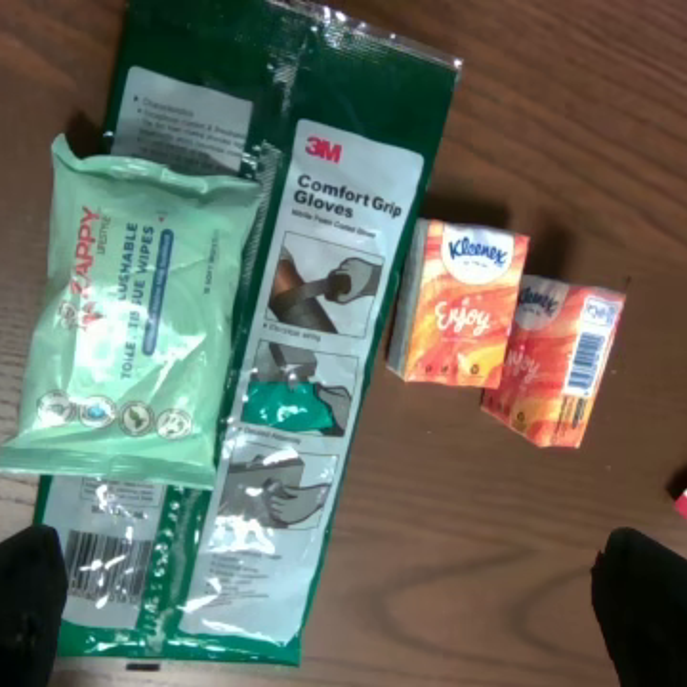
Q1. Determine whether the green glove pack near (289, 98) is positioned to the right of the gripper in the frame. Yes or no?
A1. No

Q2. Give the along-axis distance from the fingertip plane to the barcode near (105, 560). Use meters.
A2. About 0.133 m

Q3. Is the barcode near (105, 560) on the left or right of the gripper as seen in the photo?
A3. Left

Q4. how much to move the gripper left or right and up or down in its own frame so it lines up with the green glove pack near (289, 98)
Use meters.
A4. 0.015 m to the left, 0.051 m up

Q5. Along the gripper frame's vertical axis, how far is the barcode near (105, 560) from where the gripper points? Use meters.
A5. 0.134 m down

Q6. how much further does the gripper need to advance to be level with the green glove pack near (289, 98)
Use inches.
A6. About 8.0 in

